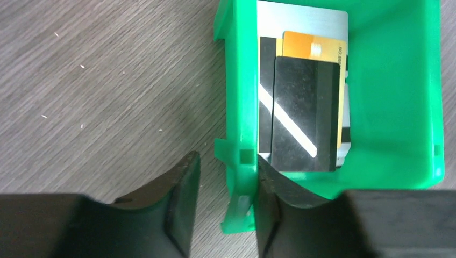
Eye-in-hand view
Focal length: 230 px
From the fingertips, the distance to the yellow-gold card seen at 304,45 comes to 11cm.
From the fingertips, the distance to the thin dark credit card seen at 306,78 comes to 9cm.
